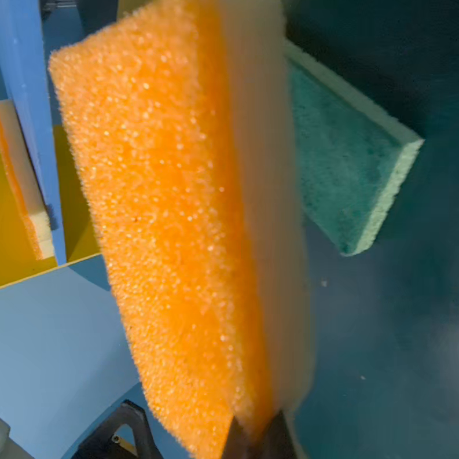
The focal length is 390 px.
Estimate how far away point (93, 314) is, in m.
0.721
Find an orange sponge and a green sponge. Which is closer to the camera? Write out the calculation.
Orange sponge: at (173, 84), depth ≈ 7.0 cm
Green sponge: at (355, 147), depth ≈ 18.6 cm
Depths: 7.0 < 18.6
Answer: orange sponge
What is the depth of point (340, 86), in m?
0.201
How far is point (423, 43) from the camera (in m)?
0.166
